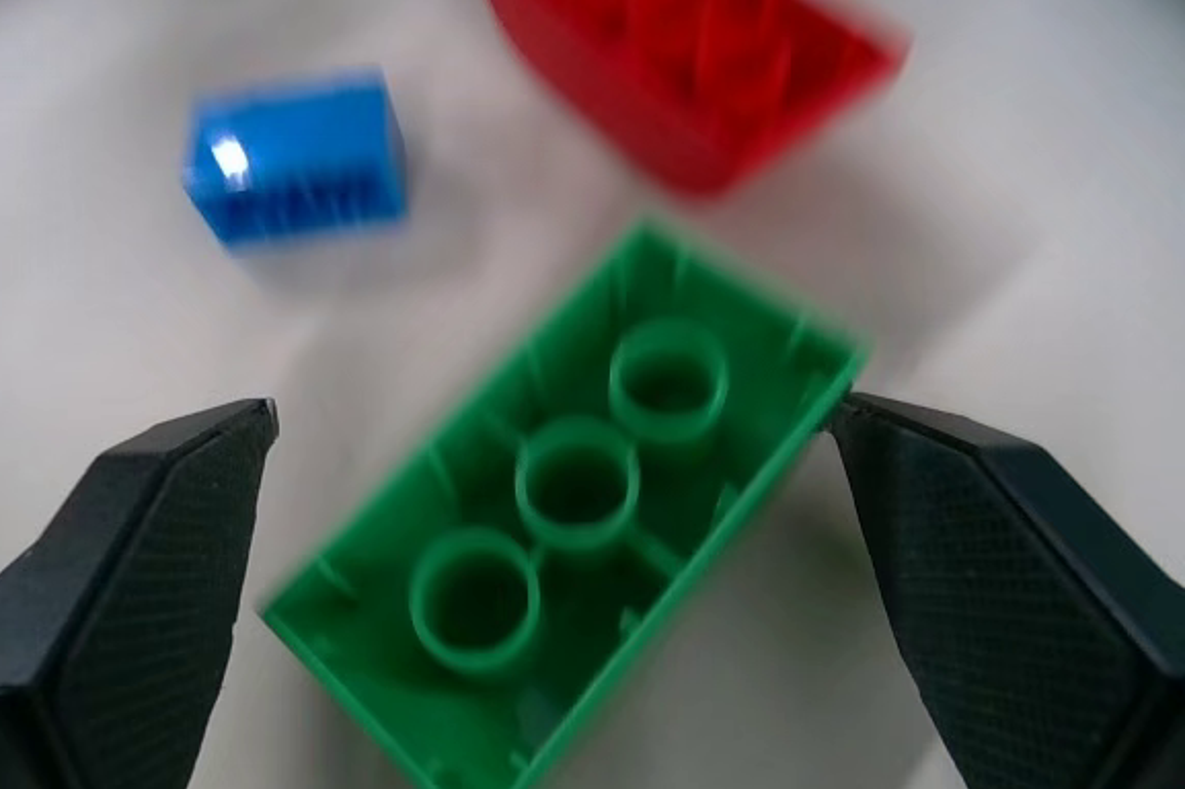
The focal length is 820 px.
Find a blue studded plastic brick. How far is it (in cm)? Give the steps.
Location: (288, 161)
Endpoints: (280, 88), (305, 231)
Apparent span = sqrt((305 - 280)**2 + (231 - 88)**2) = 145 px
Real span ~ 2.4 cm
Distance from the camera = focal length * real span / apparent span = 820 * 2.4 / 145 = 13.6 cm
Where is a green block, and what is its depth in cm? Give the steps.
Location: (524, 500)
Endpoints: (370, 731), (784, 303)
Apparent span = sqrt((784 - 370)**2 + (731 - 303)**2) = 595 px
Real span ~ 6.5 cm
Distance from the camera = focal length * real span / apparent span = 820 * 6.5 / 595 = 9.0 cm
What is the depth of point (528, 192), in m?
0.140
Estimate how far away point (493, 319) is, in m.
0.127
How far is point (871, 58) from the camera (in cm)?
11.6
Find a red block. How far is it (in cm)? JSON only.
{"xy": [672, 29], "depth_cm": 12.6}
